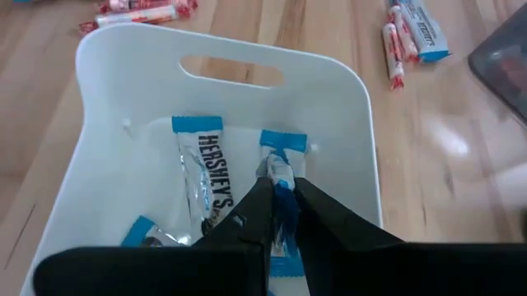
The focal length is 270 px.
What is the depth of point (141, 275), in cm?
3.4
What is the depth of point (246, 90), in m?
0.161
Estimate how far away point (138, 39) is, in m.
0.129
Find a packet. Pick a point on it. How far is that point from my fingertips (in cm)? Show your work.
Where the fingertips would meet: pixel (288, 190), depth ~ 10.9 cm
Packet: pixel (198, 130), depth ~ 17.6 cm
Forward = object depth - fingertip depth = 17.6 - 10.9 = 6.7 cm
Right of the fingertips ~ -5.2 cm
Down from the fingertips ~ -2.8 cm
Distance = sqrt(forward**2 + right**2 + down**2) = sqrt(6.7**2 + (-5.2)**2 + (-2.8)**2) = 8.9 cm
